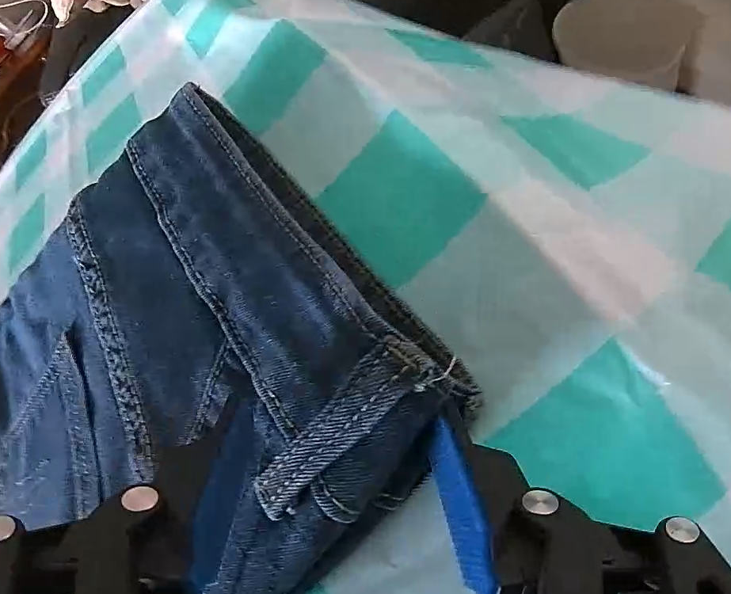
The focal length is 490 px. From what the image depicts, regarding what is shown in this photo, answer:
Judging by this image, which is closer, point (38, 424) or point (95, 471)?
point (95, 471)

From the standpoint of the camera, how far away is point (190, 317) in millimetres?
158

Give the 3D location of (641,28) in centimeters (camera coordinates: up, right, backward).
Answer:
(44.3, 46.9, -62.9)

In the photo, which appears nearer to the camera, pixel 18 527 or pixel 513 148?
pixel 18 527

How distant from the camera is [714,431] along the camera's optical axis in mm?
103

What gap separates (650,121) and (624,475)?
17.7cm

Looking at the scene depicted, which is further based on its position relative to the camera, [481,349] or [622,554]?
[481,349]

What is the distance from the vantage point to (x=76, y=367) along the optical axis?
180 millimetres

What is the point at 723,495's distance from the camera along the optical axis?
0.096 meters

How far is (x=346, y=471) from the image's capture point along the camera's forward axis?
0.389 ft

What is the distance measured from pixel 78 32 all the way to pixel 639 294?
753 mm

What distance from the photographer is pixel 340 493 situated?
119mm

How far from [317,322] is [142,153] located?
11.7cm

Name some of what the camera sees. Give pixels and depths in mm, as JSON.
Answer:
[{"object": "jeans", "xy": [210, 302], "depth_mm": 155}, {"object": "white bin", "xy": [622, 32], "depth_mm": 642}, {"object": "cloth", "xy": [614, 254], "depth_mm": 134}]

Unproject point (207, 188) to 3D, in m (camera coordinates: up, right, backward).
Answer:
(0.040, -0.058, -0.170)

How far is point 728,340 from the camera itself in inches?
4.55

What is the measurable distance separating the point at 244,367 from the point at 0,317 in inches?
8.16

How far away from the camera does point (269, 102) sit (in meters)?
0.218
